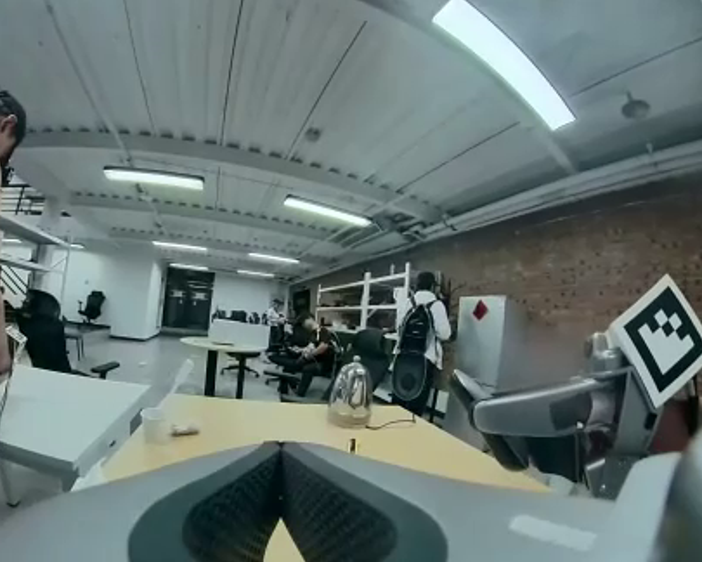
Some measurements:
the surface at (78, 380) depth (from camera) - 581 millimeters
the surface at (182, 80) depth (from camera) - 1558 millimeters
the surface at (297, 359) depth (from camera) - 3360 millimeters
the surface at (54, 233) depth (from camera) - 2356 millimeters
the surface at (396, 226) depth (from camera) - 4104 millimeters
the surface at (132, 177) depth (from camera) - 2169 millimeters
